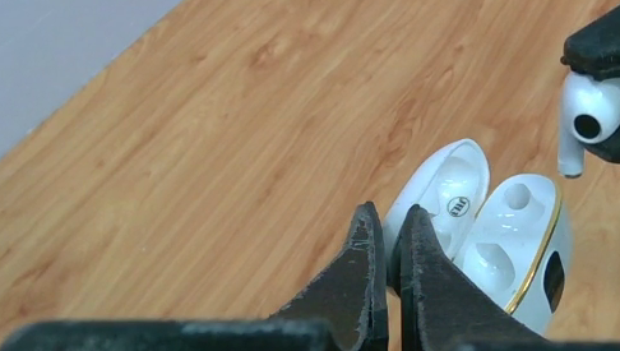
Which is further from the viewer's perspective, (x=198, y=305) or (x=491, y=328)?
(x=198, y=305)

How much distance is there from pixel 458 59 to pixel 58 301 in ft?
1.373

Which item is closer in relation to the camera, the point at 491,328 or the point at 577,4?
the point at 491,328

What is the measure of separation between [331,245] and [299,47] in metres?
0.241

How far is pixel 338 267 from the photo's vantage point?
10.2 cm

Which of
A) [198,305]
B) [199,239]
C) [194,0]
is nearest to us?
[198,305]

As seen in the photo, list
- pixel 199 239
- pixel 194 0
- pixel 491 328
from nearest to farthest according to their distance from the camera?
pixel 491 328
pixel 199 239
pixel 194 0

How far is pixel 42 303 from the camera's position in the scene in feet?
1.606

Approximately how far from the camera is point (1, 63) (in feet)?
1.822

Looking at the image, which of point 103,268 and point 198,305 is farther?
point 103,268

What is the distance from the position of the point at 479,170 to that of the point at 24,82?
53.9cm

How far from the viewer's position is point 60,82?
24.02 inches

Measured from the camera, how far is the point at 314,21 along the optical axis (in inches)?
24.36

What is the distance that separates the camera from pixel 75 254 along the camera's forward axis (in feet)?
1.672

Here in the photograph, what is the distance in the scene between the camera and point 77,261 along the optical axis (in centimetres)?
50.6

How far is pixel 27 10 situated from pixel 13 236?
8.17 inches

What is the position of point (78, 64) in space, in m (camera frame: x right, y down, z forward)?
(-0.238, -0.117, 0.617)

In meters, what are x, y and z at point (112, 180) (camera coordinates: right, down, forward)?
(-0.179, 0.004, 0.547)

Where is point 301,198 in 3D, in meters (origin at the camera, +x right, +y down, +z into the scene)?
(-0.005, 0.020, 0.492)

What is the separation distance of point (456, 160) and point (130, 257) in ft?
1.306

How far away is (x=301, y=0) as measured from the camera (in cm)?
64.2

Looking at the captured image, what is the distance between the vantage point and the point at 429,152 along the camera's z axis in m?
0.490

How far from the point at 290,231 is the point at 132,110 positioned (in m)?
0.232
